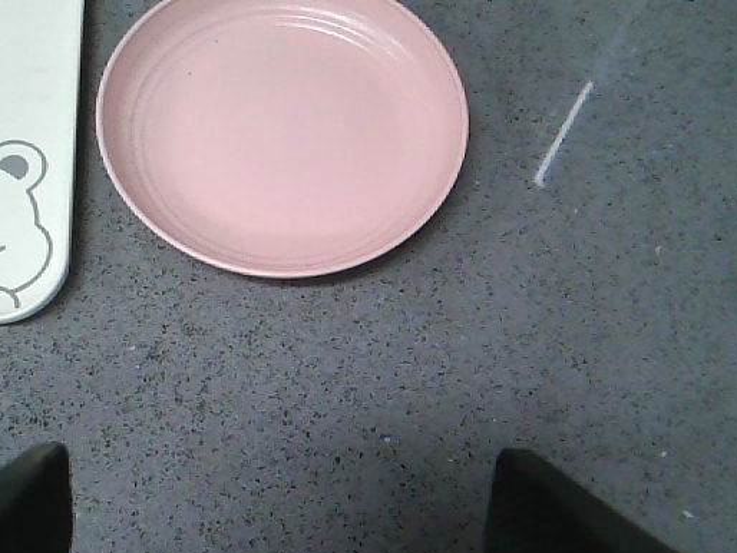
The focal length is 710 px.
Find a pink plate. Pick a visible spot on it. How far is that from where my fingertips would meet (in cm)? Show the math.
Where the fingertips would meet: pixel (288, 499), depth ≈ 12.0 cm
Pink plate: pixel (284, 136), depth ≈ 40.0 cm
Ahead = object depth - fingertip depth = 40.0 - 12.0 = 28.0 cm
Right of the fingertips ≈ -0.2 cm
Down from the fingertips ≈ -13.4 cm
Straight-line distance = √(ahead² + right² + down²) = √(28.0² + (-0.2)² + (-13.4)²) = 31.0 cm
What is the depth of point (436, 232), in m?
0.389
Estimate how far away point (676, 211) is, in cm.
39.9
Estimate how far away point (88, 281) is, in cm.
37.3
